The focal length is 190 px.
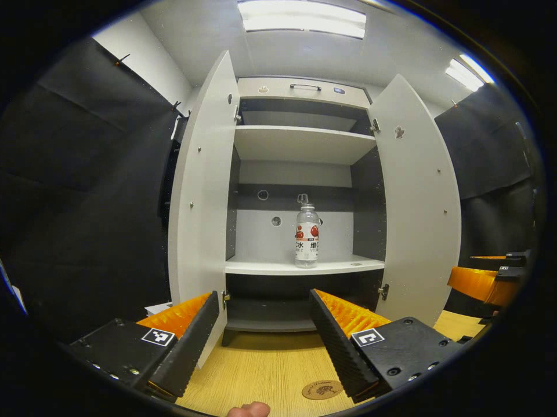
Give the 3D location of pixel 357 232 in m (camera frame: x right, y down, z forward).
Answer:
(0.309, 0.105, 0.676)

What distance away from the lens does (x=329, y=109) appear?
56.2 cm

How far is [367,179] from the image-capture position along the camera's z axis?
0.596 m

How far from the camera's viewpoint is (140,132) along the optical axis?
0.637 meters

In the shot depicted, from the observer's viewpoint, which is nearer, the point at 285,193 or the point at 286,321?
the point at 286,321

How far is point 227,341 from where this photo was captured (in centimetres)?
43.6

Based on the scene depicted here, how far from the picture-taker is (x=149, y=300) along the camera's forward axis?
0.623m

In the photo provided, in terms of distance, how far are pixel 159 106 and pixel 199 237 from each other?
1.034 m

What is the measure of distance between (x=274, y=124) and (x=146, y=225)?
0.778 m

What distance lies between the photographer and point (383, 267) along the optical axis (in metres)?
0.447

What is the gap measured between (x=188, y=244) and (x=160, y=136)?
37.87 inches

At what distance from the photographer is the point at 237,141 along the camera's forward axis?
0.552m

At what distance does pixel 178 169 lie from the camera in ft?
0.624

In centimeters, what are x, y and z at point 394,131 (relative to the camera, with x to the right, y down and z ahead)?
(32.5, -24.1, 40.1)

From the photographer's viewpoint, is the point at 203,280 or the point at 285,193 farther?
the point at 285,193

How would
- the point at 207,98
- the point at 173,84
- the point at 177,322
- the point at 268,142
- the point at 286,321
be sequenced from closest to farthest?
the point at 177,322 → the point at 207,98 → the point at 286,321 → the point at 268,142 → the point at 173,84

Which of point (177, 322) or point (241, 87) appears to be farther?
point (241, 87)

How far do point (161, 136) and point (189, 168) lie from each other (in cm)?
92.3

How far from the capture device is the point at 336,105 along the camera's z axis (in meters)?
0.533

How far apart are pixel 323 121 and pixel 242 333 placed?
0.957 m

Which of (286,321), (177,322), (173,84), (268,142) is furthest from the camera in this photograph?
(173,84)

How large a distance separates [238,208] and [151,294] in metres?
0.661

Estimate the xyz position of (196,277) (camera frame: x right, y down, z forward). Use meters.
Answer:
(-0.113, 0.110, 0.225)
